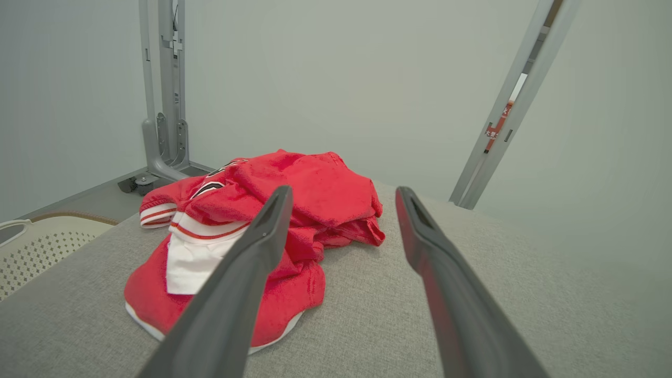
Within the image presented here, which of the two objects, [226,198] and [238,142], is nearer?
[226,198]

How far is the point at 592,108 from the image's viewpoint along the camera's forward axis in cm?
61.8

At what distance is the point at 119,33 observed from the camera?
0.635m

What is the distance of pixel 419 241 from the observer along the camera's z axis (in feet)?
0.260

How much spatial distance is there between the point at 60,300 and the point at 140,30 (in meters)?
0.767

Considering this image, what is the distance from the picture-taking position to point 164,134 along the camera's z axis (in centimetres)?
87.8

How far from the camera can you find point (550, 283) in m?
0.330

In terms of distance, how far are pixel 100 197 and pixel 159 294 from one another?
3.074ft

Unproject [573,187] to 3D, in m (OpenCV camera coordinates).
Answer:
(0.670, 0.019, 0.700)

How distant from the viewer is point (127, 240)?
27.8 centimetres

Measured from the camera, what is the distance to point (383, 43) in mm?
686

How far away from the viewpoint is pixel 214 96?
86.5 cm

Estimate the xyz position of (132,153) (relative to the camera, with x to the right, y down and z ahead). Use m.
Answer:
(-0.650, -0.089, 0.797)

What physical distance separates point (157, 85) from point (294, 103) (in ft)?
1.444

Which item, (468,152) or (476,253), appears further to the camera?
(468,152)

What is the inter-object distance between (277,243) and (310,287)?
0.171 m

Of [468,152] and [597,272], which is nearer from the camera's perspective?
[597,272]

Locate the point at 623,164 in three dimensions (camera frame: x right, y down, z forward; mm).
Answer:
(767, -44, 645)

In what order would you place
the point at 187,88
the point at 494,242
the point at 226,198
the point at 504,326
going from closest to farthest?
the point at 504,326, the point at 226,198, the point at 494,242, the point at 187,88

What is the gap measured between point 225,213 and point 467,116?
0.700m

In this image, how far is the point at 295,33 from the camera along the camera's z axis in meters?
0.727

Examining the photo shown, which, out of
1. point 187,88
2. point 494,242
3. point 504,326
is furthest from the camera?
point 187,88

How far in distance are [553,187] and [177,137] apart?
123.9 cm
